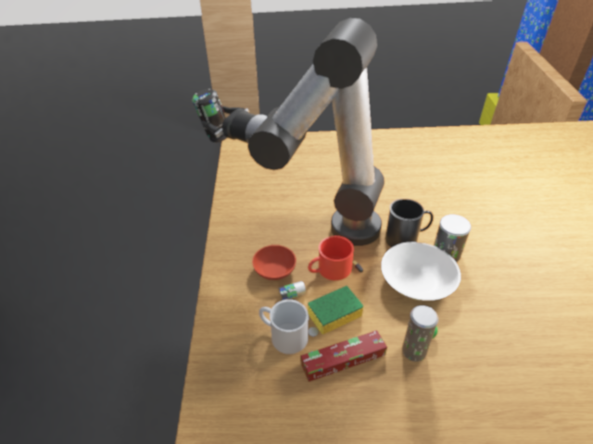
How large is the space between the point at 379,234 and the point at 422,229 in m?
0.12

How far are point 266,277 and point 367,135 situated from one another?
16.58 inches

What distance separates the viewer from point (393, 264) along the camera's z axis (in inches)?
46.89

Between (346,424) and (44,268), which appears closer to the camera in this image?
(346,424)

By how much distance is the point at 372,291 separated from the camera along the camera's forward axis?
1.15 metres

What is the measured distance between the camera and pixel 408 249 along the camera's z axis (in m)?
1.21

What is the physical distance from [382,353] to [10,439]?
60.03 inches

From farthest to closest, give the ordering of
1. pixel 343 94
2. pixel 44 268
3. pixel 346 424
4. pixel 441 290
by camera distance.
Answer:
pixel 44 268, pixel 441 290, pixel 343 94, pixel 346 424

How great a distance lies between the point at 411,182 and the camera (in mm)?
1464

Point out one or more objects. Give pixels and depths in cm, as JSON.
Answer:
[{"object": "mug", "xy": [405, 228], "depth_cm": 119.3}, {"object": "can", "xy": [419, 333], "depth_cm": 93.6}, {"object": "bowl", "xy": [421, 271], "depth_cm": 119.1}]

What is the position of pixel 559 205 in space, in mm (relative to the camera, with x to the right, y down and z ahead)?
(756, -47, 1376)

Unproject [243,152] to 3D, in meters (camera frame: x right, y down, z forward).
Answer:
(-0.187, -0.245, 1.604)

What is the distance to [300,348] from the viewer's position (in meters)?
1.02

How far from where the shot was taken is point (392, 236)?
1.23 metres

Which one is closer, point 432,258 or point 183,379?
point 432,258

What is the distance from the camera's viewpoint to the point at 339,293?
1.09 m

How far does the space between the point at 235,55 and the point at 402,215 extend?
6.322 ft

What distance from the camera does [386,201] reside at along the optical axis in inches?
55.13
